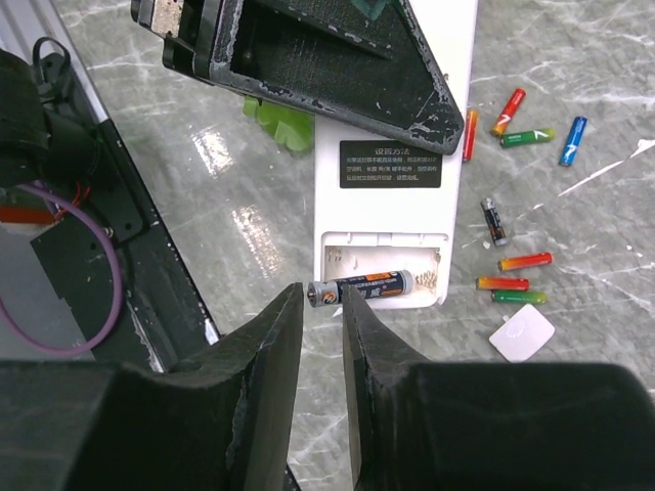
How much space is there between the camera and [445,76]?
13.7 cm

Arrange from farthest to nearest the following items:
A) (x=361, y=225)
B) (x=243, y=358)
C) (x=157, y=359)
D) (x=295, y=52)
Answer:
(x=157, y=359)
(x=361, y=225)
(x=295, y=52)
(x=243, y=358)

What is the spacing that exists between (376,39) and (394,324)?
11.00 inches

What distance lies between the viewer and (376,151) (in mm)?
143

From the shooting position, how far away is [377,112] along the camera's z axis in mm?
131

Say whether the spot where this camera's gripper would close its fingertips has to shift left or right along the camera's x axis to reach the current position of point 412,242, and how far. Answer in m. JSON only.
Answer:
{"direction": "right", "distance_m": 0.035}

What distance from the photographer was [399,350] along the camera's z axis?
8.5 centimetres

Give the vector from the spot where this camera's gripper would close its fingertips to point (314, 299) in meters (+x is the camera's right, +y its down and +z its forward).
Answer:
(-0.002, 0.003, 0.003)

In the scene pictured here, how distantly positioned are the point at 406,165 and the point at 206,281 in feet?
0.942

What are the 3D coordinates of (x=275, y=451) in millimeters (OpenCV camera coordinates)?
(-16, 55, 105)

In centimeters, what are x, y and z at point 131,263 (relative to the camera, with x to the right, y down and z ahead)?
(-19.7, 1.9, 38.8)

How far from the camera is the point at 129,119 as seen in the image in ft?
1.290

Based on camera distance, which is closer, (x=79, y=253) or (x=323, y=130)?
(x=323, y=130)

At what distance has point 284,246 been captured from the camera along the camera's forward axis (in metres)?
0.376

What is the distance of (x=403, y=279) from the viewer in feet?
0.527

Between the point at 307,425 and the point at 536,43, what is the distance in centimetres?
40.5

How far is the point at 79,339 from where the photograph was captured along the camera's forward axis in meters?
0.388

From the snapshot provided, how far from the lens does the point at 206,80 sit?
0.114 metres

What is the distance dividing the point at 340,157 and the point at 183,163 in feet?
0.948

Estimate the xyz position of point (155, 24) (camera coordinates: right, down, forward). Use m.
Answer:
(-0.045, -0.054, 0.099)

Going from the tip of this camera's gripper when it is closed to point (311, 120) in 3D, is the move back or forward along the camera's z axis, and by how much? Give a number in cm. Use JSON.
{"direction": "forward", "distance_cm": 20.2}

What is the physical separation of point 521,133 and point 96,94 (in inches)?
15.99

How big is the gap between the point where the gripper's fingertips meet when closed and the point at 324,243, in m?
0.019

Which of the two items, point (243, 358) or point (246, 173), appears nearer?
point (243, 358)

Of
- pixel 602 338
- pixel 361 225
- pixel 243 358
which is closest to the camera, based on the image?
pixel 243 358

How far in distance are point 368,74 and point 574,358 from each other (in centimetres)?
33.6

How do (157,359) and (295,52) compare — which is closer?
(295,52)
